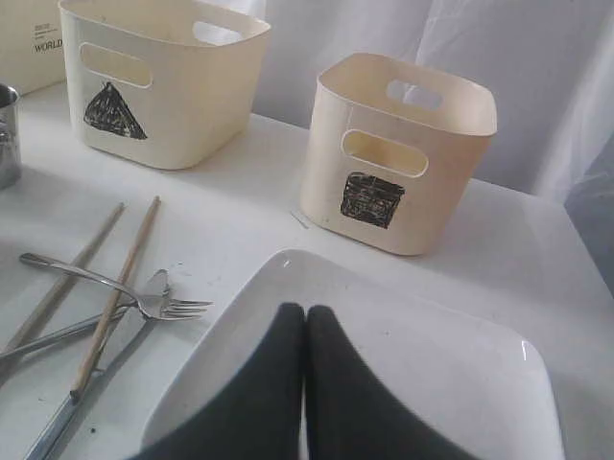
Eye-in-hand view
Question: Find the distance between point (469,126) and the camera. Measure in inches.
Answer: Roughly 22.4 in.

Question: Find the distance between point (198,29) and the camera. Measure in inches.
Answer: Roughly 26.9 in.

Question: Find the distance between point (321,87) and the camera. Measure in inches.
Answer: Roughly 16.5 in.

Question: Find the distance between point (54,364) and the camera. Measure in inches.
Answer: Roughly 11.8 in.

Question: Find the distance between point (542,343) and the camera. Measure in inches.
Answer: Roughly 15.6 in.

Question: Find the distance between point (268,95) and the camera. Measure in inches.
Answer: Roughly 31.2 in.

